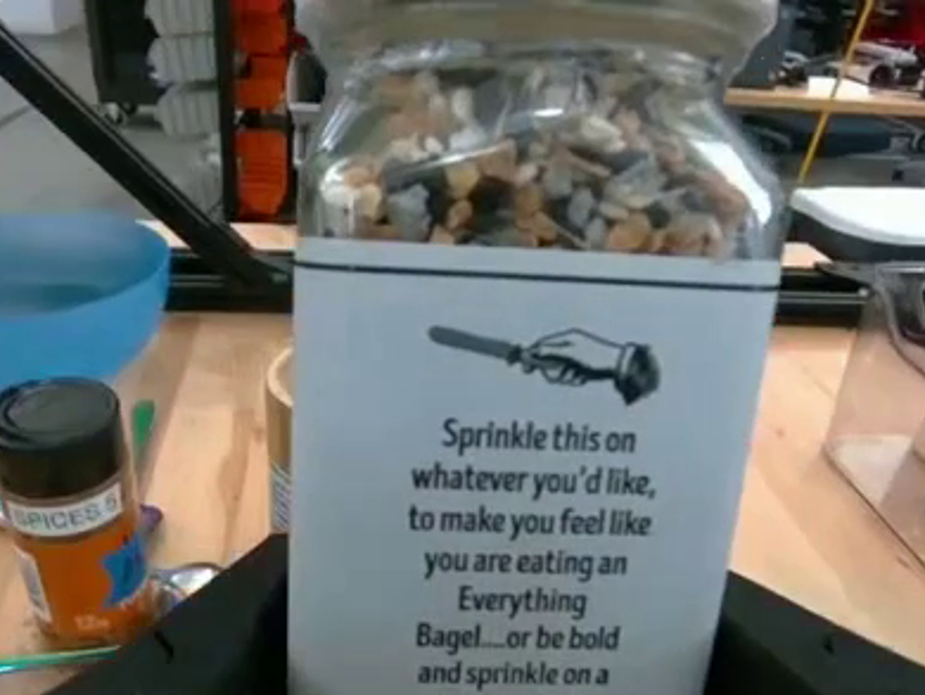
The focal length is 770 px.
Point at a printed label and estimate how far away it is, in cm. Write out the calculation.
Location: (520, 430)
Edge pixels: (294, 545), (727, 566)
Size in the image = sqrt((727 - 294)**2 + (566 - 545)**2) = 434 px
True size ~ 4.1 cm
Distance = focal length * true size / size in the image = 770 * 4.1 / 434 = 7.3 cm
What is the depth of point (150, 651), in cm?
7.0
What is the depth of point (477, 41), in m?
0.065
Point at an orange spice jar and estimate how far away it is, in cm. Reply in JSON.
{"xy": [53, 423], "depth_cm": 24.4}
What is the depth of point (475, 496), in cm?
6.9
